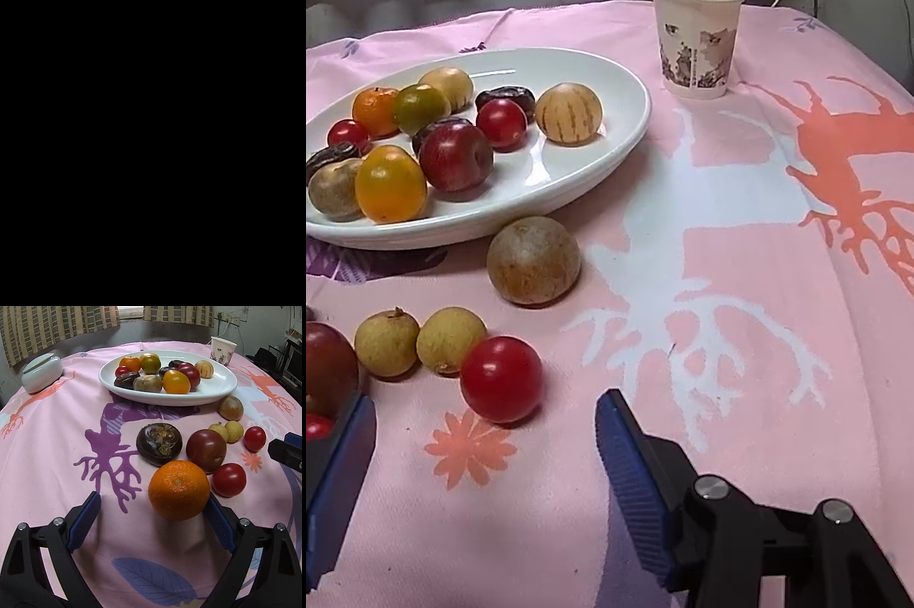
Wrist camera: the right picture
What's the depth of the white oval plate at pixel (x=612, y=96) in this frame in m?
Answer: 0.292 meters
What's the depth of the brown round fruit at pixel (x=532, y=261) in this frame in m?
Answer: 0.182 meters
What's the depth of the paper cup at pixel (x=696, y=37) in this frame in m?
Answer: 0.281 meters
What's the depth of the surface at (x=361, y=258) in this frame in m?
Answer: 0.212 meters
